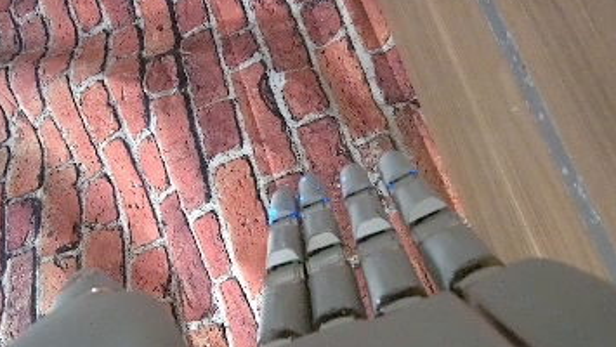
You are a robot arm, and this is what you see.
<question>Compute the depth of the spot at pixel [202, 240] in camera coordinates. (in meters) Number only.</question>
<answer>0.553</answer>
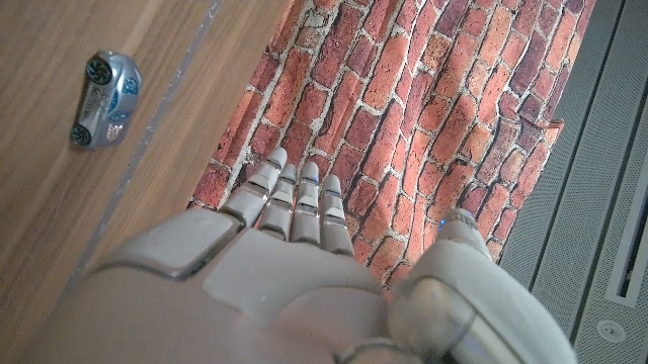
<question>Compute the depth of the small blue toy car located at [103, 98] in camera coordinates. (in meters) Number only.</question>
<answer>0.163</answer>
